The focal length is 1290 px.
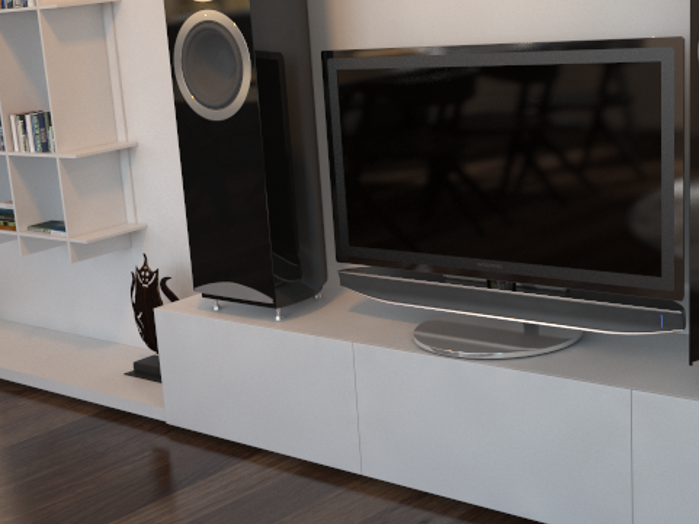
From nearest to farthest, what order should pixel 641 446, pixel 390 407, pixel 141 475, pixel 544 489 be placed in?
pixel 641 446 < pixel 544 489 < pixel 390 407 < pixel 141 475

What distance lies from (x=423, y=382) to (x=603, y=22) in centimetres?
79

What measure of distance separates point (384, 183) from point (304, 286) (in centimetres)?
33

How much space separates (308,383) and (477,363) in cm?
47

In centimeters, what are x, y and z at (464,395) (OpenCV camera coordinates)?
(23, 27, 260)

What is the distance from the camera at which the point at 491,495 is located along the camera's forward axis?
8.56 feet

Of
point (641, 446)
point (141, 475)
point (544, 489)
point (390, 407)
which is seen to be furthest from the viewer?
point (141, 475)

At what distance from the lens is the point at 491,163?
2638 millimetres

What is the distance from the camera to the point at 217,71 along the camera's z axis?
295 cm

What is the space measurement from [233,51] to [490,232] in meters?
0.70

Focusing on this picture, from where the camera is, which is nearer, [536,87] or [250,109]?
[536,87]

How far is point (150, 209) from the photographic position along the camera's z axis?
364 cm

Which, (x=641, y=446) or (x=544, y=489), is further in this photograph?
(x=544, y=489)

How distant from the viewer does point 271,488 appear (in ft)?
9.32

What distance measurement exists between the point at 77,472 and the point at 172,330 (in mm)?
420

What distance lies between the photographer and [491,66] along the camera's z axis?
259 cm

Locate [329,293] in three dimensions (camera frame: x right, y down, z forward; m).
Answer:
(-0.05, 0.08, 3.19)

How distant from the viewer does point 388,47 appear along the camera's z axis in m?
2.98

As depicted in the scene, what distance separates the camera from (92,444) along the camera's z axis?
3177 millimetres

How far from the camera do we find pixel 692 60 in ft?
7.18

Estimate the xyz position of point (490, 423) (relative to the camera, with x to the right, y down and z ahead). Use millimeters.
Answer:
(276, 319, 2571)

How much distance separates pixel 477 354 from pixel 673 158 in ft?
1.72

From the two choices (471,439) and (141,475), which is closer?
(471,439)
